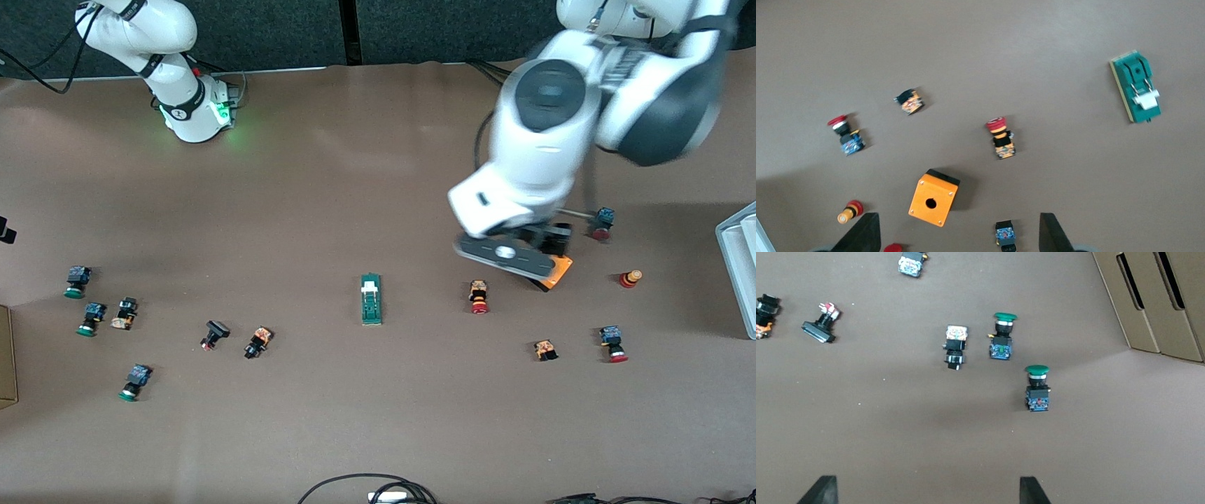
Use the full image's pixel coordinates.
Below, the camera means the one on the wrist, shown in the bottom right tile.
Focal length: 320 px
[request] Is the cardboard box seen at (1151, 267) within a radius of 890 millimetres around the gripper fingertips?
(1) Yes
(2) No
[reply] 1
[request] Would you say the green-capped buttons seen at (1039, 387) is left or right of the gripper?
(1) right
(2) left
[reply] 1
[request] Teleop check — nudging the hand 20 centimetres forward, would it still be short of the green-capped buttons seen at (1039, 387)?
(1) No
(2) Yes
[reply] 2
